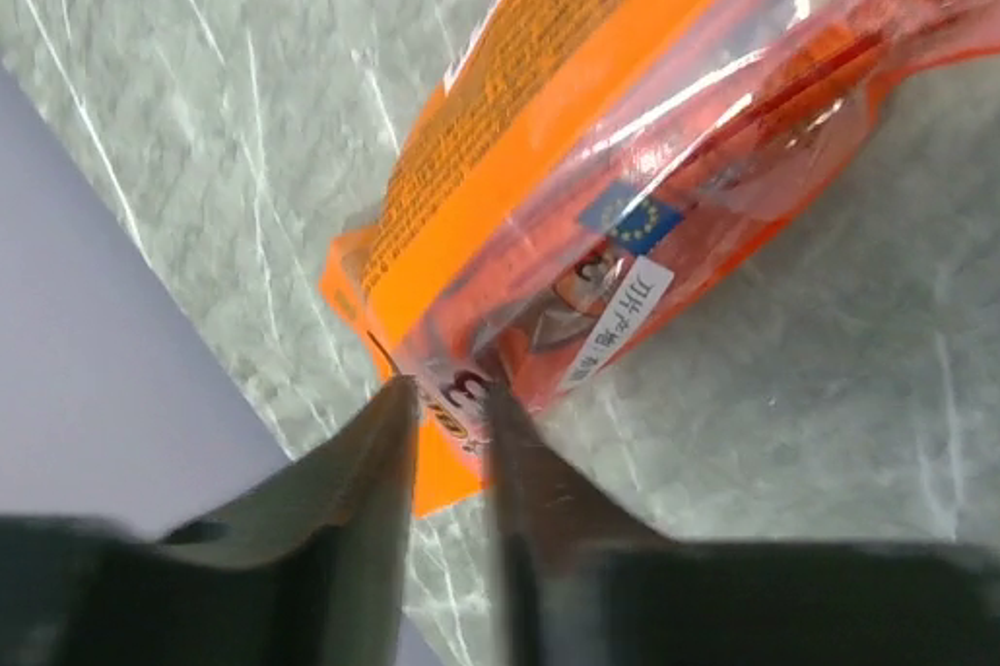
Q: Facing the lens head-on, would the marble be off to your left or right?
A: Right.
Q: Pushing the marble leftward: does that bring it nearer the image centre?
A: No.
